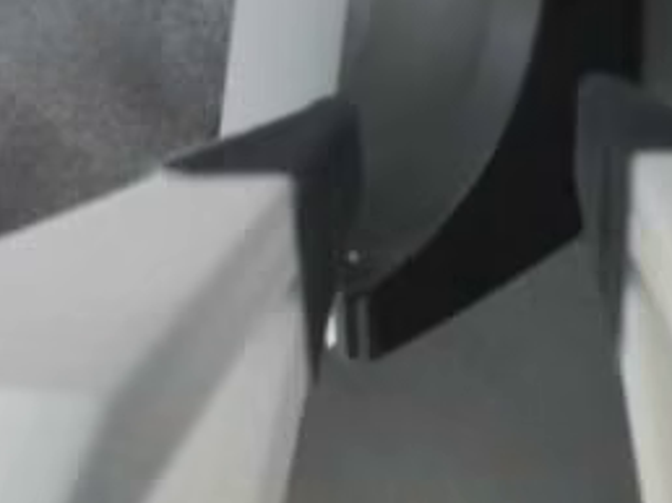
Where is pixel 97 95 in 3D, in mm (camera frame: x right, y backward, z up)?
(-48, -335, 32)

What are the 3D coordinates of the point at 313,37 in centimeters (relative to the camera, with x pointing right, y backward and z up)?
(-0.3, -19.0, 2.5)

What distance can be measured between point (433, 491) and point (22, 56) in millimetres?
127

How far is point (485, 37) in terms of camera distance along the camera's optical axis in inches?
7.39

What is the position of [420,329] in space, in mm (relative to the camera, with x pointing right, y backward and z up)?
(10, -194, -9)

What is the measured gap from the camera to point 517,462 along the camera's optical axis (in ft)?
0.93

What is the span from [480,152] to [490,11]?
0.02 m

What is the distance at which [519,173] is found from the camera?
19.2cm

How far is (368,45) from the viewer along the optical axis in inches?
7.83

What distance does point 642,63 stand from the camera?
0.20 metres

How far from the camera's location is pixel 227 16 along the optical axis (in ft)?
0.97

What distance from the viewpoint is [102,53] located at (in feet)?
1.07

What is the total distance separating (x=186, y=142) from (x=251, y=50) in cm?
12.5

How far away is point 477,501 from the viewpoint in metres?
0.30

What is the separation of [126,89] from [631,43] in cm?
15.2

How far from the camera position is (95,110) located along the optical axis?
338 millimetres
